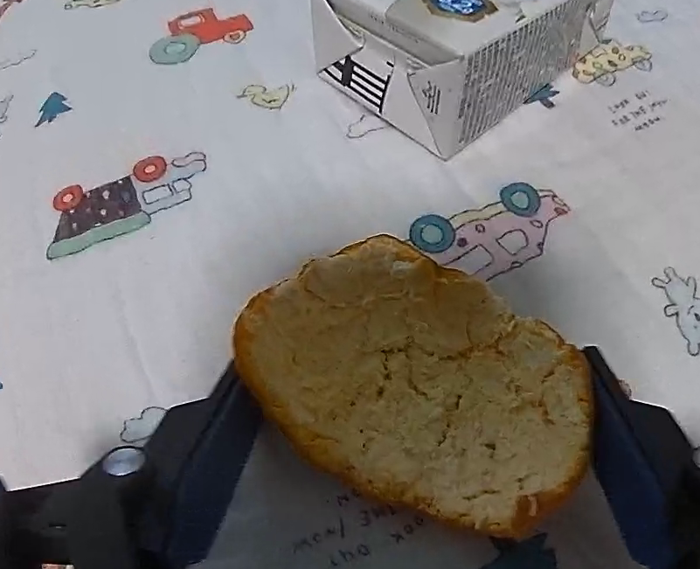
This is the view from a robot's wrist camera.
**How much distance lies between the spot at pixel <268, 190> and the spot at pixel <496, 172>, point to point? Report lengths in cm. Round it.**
Estimated: 7 centimetres.

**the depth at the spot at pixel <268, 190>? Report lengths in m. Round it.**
Roughly 0.16 metres from the viewpoint.

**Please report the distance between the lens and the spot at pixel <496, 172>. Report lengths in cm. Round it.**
Maybe 16 centimetres.

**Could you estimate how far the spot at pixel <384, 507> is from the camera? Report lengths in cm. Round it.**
Estimated at 11 centimetres.

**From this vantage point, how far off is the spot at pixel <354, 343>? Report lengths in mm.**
I'd say 110 millimetres.

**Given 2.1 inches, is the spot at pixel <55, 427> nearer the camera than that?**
No.

